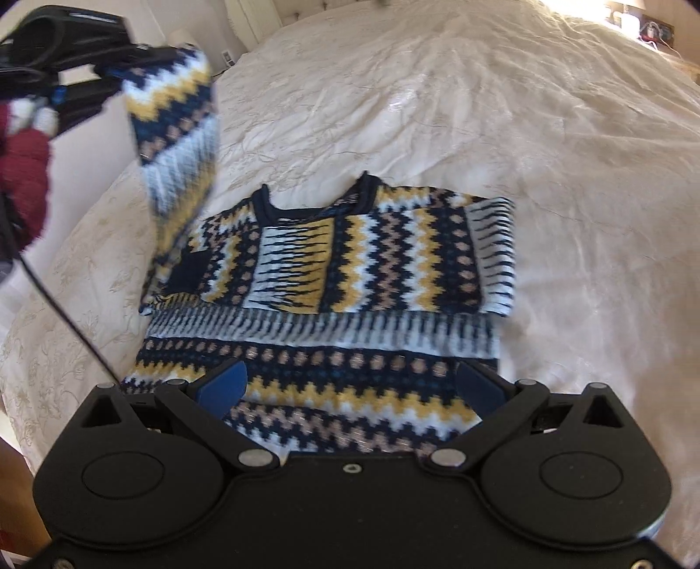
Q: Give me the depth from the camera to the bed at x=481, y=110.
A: ~0.438m.
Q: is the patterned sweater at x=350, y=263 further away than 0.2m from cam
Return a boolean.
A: True
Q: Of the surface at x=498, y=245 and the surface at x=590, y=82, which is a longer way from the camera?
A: The surface at x=590, y=82.
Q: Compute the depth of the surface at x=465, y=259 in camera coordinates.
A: ~0.287m.
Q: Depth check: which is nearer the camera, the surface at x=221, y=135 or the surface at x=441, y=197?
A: The surface at x=441, y=197.
